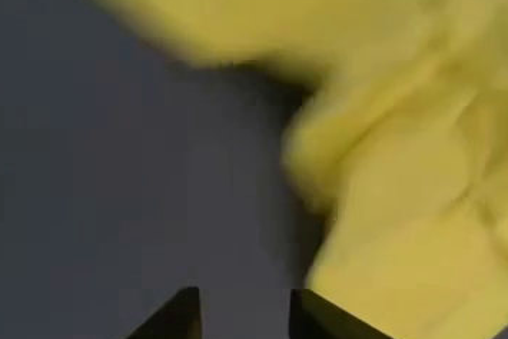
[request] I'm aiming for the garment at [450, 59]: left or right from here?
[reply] right
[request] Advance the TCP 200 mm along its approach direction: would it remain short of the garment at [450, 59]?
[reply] no
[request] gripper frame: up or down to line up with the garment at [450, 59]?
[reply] up
